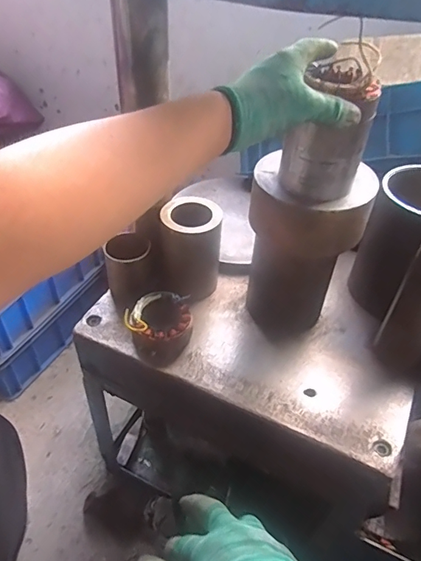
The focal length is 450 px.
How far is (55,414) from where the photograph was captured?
3.419 ft

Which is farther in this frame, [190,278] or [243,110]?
[190,278]

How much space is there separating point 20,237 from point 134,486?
0.754m

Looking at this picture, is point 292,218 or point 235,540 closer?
point 235,540

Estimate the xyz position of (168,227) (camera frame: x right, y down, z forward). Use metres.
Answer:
(-0.059, -0.074, 0.636)

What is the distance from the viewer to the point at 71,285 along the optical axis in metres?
1.120

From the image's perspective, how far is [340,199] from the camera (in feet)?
1.775

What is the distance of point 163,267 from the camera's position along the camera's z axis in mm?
673

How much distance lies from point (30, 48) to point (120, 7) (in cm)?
104.9

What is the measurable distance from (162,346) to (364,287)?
323 millimetres

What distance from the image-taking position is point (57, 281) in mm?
1065

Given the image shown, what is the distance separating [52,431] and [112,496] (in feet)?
0.733

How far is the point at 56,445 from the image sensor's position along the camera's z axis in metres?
0.981

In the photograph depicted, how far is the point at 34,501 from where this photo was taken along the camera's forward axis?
0.892 meters

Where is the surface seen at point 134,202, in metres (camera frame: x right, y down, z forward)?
(-0.061, -0.062, 0.359)

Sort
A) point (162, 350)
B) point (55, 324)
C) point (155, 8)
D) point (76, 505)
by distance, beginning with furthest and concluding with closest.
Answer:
point (55, 324), point (76, 505), point (162, 350), point (155, 8)

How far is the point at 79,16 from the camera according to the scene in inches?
46.34

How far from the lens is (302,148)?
0.509 metres

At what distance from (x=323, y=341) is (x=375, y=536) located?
28.2 cm

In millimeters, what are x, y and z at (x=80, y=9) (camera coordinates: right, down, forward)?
(-336, -694, 1160)

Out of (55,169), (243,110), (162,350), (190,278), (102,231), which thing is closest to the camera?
(55,169)

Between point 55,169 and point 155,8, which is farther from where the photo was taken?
point 155,8

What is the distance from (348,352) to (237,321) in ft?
0.534
